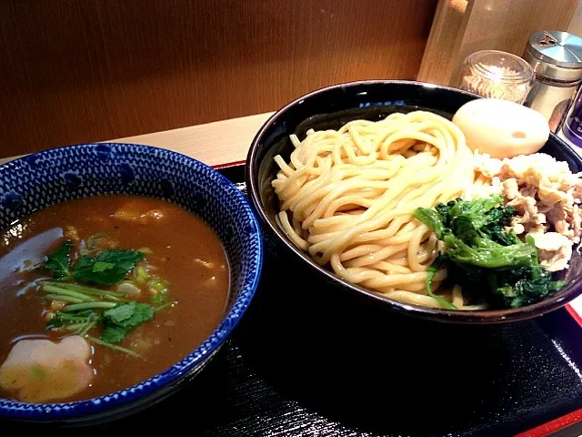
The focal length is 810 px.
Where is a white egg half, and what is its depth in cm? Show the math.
Position in the image: (501, 127)
Edges: (453, 117), (548, 137)
Size in the image = √((548 − 453)² + (137 − 117)²) = 97 px
Physical size ≈ 5.9 cm
Distance from the camera = focal length × physical size / size in the image = 810 × 5.9 / 97 = 49.3 cm
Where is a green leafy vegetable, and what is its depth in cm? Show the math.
Position in the image: (486, 252)
Edges: (419, 208), (543, 298)
Size in the image = √((543 − 419)² + (298 − 208)²) = 153 px
Physical size ≈ 8.0 cm
Distance from the camera = focal length × physical size / size in the image = 810 × 8.0 / 153 = 42.4 cm
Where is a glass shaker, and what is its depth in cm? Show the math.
Position in the image: (496, 76)
Edges: (461, 69), (532, 82)
Size in the image = √((532 − 461)² + (82 − 69)²) = 72 px
Physical size ≈ 5.3 cm
Distance from the camera = focal length × physical size / size in the image = 810 × 5.3 / 72 = 59.6 cm
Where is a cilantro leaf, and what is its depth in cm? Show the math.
Position in the image: (106, 266)
Edges: (73, 275), (143, 257)
Size in the image = √((143 − 73)² + (275 − 257)²) = 72 px
Physical size ≈ 3.7 cm
Distance from the camera = focal length × physical size / size in the image = 810 × 3.7 / 72 = 41.6 cm
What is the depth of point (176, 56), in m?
0.571
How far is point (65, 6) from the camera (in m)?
0.513
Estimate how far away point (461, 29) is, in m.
0.606
